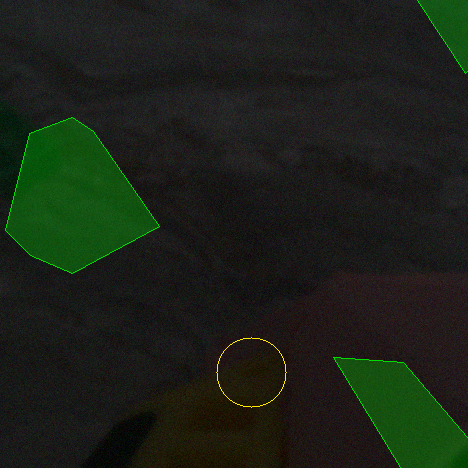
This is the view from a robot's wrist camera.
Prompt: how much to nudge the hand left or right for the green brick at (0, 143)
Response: 5.4 inches to the left.

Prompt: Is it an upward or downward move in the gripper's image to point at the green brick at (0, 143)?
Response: Up.

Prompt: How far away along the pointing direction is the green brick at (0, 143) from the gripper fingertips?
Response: 4.6 inches.

